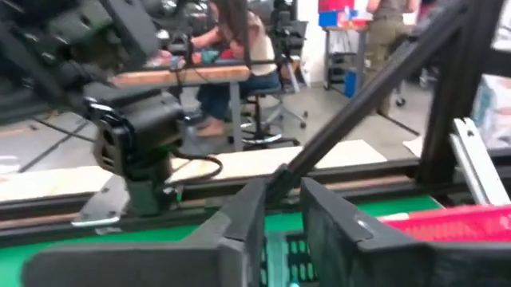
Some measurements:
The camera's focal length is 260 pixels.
Prompt: How far are the pincers' tips from the red basket near (476,223)?
Response: ~22.3 centimeters

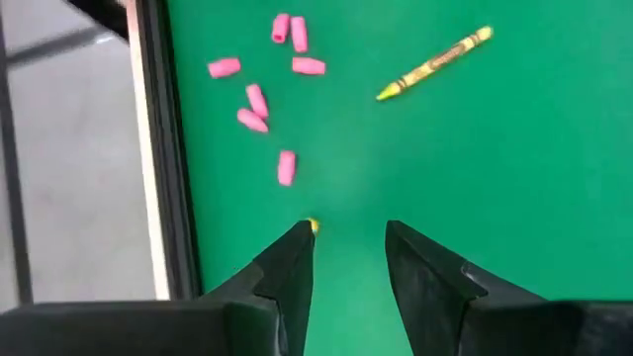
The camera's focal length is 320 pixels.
Prompt: How far are the pincers' tips from the yellow-orange crayon near (482,35)?
Response: ~20.7 centimeters

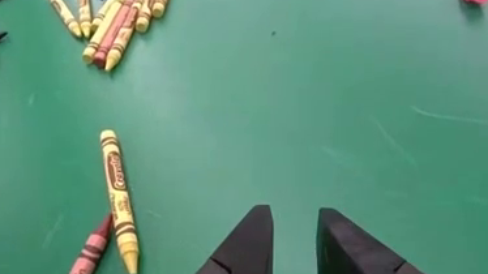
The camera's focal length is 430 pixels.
Prompt: How far are the pincers' tips from the yellow crayon near (111,153)?
Response: ~15.7 centimeters

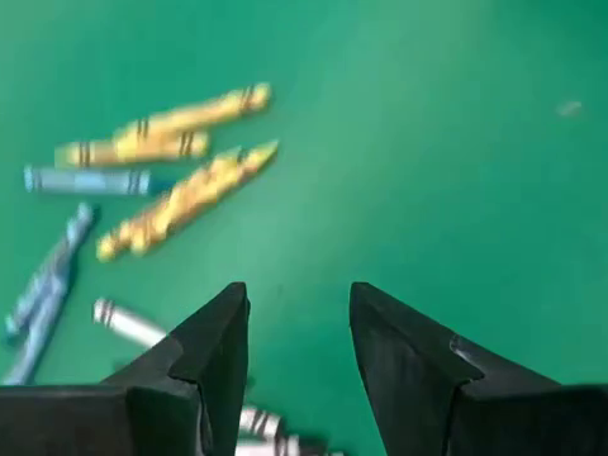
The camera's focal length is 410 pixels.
Prompt: How far are the pincers' tips from the paper-wrapped yellow crayon near (199,190)?
Response: ~12.8 centimeters

